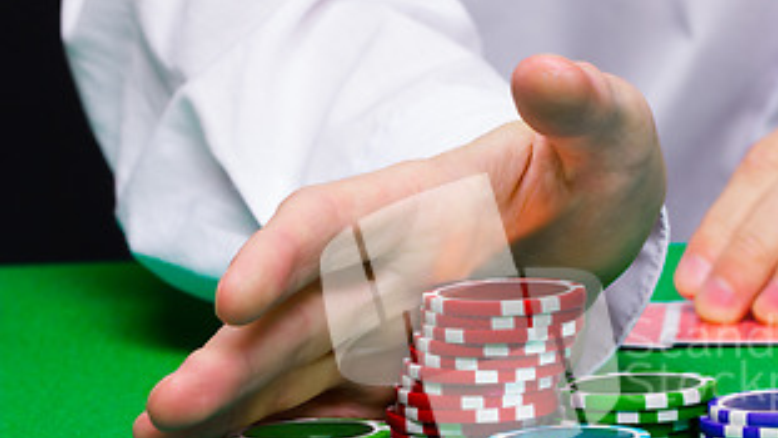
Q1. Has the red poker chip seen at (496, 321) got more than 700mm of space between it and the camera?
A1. No

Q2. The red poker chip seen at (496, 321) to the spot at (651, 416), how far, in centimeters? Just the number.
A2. 4.6

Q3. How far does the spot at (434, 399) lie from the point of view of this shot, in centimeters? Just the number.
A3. 55.2

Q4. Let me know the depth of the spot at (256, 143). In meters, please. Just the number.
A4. 0.725

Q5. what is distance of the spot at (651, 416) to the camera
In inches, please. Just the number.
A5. 22.0

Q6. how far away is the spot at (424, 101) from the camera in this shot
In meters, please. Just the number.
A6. 0.708

